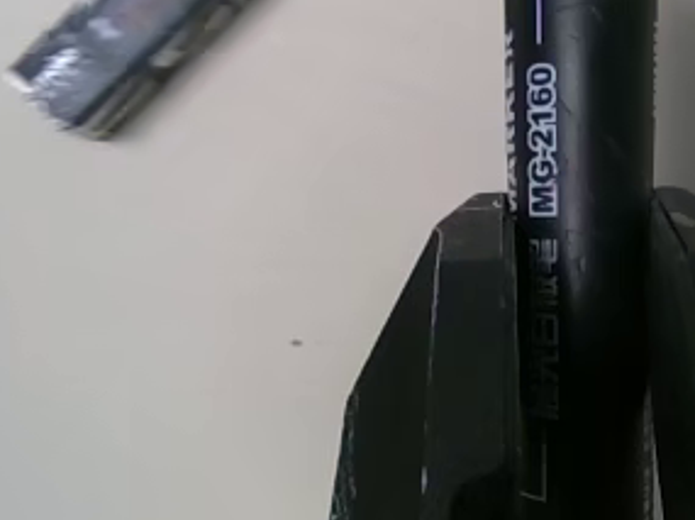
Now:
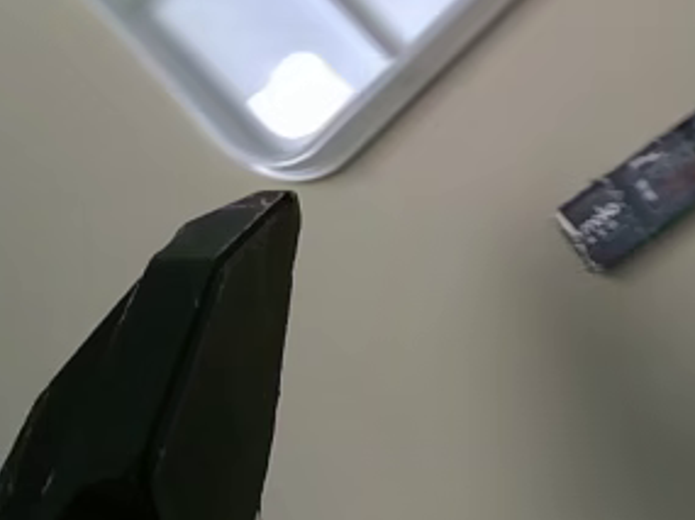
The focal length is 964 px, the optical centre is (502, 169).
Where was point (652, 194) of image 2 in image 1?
[112, 31]
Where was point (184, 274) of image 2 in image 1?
on the gripper
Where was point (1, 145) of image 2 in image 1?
out of view
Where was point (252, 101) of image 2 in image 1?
out of view
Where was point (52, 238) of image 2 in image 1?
out of view
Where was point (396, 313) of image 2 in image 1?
out of view
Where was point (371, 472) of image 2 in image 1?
out of view
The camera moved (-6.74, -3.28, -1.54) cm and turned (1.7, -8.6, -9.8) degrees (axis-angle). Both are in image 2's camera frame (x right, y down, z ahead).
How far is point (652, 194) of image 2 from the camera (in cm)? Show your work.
Match in image 1: (112, 31)
Lens distortion: small
Corrected for the turn = (112, 31) rotated by (-1.7, 8.6, 9.8) degrees = (297, 16)
Disparity in x = 297 - 652 = -355 px
Pixels from centre = 297 - 502 = -205 px
Depth = (focal length * move right - pixels from centre * move ahead) / disparity = (964 * (-6.74) - (-205) * (-1.54)) / (-355) = (-6497.36 - 315.7) / (-355) = -6813.06 / (-355) = 19.2 cm
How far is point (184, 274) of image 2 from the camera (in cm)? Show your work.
Match in image 1: it moves with the camera, so can't triangulate
Estimated depth: about 9.6 cm
